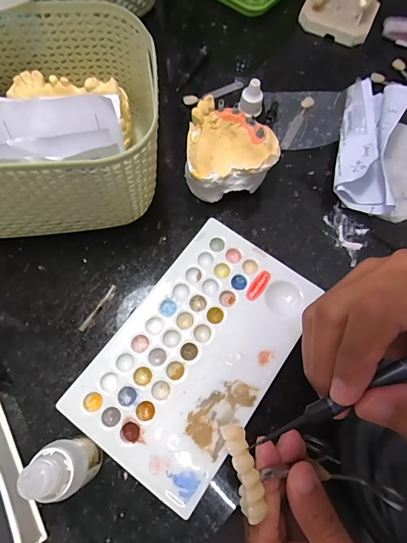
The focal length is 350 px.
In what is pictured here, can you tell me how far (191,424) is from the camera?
195 millimetres

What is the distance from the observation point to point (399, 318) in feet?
0.434

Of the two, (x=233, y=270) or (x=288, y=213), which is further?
(x=288, y=213)

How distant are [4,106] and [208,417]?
0.198m

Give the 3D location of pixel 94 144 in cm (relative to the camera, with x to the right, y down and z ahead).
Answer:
(-5.4, -6.3, 17.1)

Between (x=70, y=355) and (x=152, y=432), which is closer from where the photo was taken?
(x=152, y=432)

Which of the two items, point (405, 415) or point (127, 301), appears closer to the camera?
point (405, 415)

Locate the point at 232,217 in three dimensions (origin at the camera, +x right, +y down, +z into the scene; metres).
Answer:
(0.022, -0.040, 0.257)

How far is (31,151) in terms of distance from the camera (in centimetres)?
16.8

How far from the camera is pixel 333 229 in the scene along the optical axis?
0.842 feet

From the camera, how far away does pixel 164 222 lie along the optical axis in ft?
0.825

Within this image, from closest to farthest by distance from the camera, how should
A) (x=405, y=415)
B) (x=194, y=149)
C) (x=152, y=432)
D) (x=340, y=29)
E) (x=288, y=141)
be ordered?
(x=405, y=415) < (x=152, y=432) < (x=194, y=149) < (x=288, y=141) < (x=340, y=29)

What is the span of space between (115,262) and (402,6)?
0.426 metres

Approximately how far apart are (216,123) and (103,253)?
0.121 m

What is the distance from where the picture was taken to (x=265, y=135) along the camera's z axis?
0.236 metres

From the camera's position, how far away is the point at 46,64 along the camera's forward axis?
9.25 inches

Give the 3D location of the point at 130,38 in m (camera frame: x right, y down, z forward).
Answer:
(-0.045, -0.145, 0.217)

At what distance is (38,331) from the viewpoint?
0.718ft

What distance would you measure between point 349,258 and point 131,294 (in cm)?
15.7

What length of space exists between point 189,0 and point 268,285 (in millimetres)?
305

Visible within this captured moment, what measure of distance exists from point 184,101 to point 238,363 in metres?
0.218

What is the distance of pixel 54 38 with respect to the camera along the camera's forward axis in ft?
0.725

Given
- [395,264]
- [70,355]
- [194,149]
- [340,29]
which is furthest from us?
[340,29]
